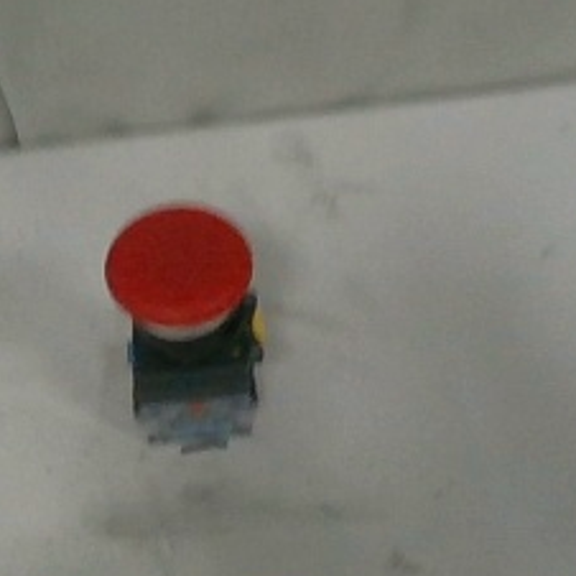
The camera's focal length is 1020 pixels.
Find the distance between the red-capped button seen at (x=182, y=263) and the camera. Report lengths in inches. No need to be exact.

10 inches from the camera.

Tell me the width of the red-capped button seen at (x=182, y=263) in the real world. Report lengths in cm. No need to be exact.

4 centimetres, roughly.

